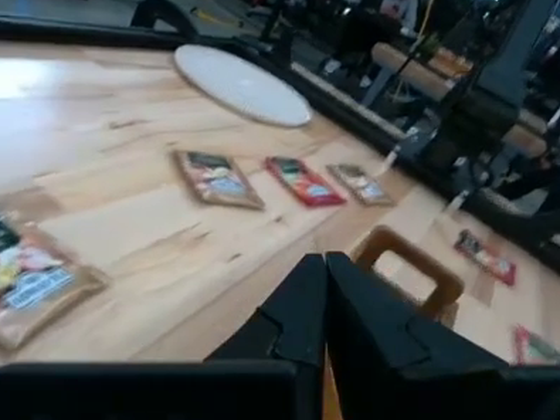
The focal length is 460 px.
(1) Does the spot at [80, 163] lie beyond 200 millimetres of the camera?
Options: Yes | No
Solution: Yes
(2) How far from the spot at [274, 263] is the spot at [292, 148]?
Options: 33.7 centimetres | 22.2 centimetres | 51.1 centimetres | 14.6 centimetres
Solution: 22.2 centimetres
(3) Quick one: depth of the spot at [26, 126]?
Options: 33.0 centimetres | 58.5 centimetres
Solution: 33.0 centimetres
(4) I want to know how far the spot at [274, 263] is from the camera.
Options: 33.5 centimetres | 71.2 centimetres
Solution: 33.5 centimetres
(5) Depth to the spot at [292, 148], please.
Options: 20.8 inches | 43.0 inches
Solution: 20.8 inches
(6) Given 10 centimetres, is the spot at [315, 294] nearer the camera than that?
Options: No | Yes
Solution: Yes
